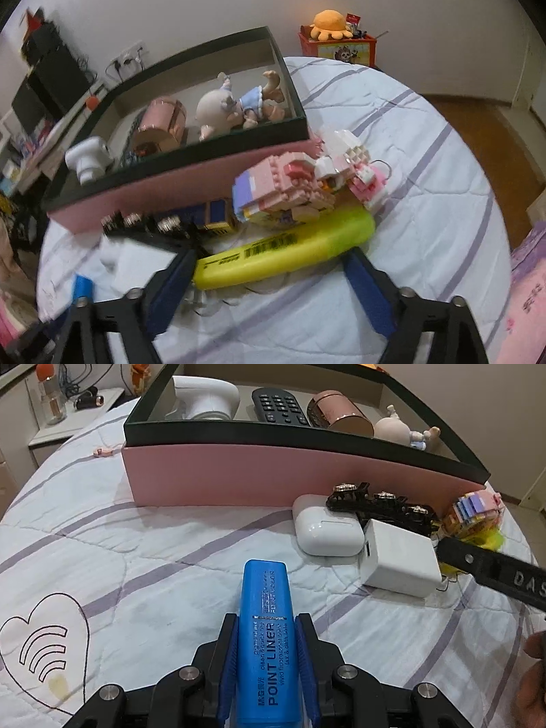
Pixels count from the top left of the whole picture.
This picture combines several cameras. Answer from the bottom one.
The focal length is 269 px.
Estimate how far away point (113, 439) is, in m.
0.19
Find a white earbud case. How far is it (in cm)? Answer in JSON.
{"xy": [328, 533], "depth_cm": 14.8}
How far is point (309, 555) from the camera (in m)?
0.15
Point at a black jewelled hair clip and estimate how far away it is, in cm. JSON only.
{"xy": [380, 506], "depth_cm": 15.6}
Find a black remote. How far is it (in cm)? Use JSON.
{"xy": [280, 407], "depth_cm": 22.5}
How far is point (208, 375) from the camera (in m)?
0.28
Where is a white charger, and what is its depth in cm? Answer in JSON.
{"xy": [397, 558], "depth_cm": 13.9}
